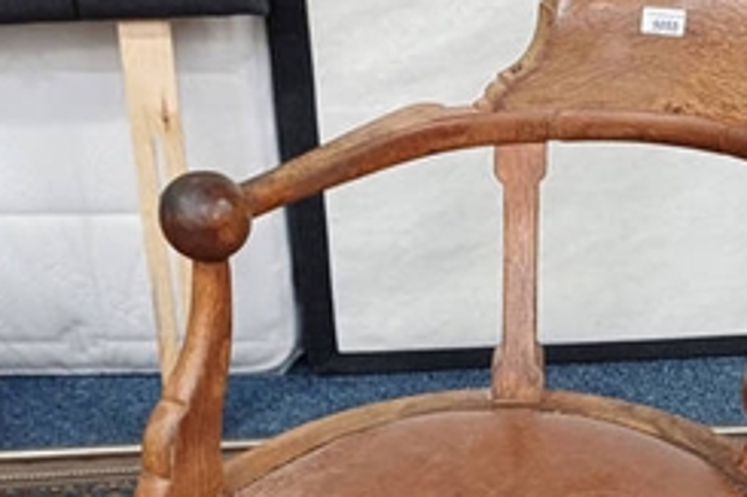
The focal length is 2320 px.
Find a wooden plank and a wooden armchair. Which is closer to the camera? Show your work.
Wooden plank: at (157, 166), depth ≈ 269.1 cm
Wooden armchair: at (562, 489), depth ≈ 187.2 cm
Compare the depths: 187.2 < 269.1
Closer to the camera: wooden armchair
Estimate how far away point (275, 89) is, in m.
2.77
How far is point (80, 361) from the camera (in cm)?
300.7
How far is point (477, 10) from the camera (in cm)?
272.2
